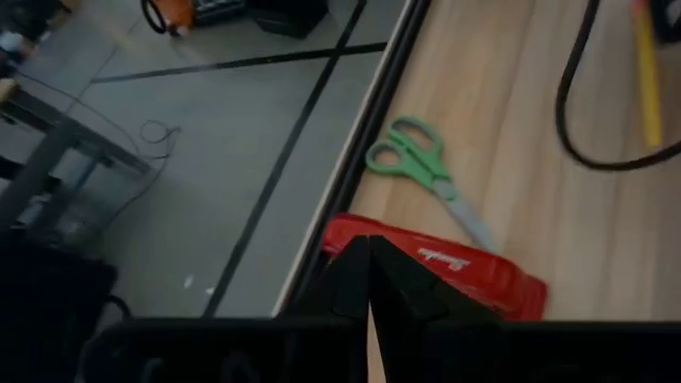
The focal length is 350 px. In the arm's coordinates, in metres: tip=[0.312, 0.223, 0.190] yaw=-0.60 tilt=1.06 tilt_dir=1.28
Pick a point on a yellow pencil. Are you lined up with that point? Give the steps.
Yellow pencil: pixel (649, 86)
Where the gripper would land if lowered straight down: (489, 361)
Error right in the picture: about 0.179 m
Error up in the picture: about 0.192 m
Picture right, in the arm's axes = (cos(yaw), sin(yaw)) = (cos(-0.60), sin(-0.60)) = (0.825, -0.565)
Picture up, in the arm's axes = (-sin(yaw), cos(yaw)) = (0.565, 0.825)
Move = error right * picture right + error up * picture up = 0.179 * (0.825, -0.565) + 0.192 * (0.565, 0.825) = (0.256, 0.057) m
Target = tip + move = (0.312, 0.223) + (0.256, 0.057) = (0.568, 0.280) m
Length of the move = sqrt(0.256^2 + 0.057^2) = 0.262 m
Lined up (within 0.02 m)? 0.262 >= 0.02, so no
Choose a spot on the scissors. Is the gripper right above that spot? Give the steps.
Scissors: pixel (419, 166)
Where the gripper would land if lowered straight down: (489, 361)
Error right in the picture: about -0.020 m
Error up in the picture: about 0.176 m
Picture right, in the arm's axes = (cos(yaw), sin(yaw)) = (cos(-0.60), sin(-0.60)) = (0.825, -0.565)
Picture up, in the arm's axes = (-sin(yaw), cos(yaw)) = (0.565, 0.825)
Move = error right * picture right + error up * picture up = -0.020 * (0.825, -0.565) + 0.176 * (0.565, 0.825) = (0.083, 0.157) m
Target = tip + move = (0.312, 0.223) + (0.083, 0.157) = (0.395, 0.380) m
Length of the move = sqrt(0.083^2 + 0.157^2) = 0.178 m
Lined up (within 0.02 m)? 0.178 >= 0.02, so no
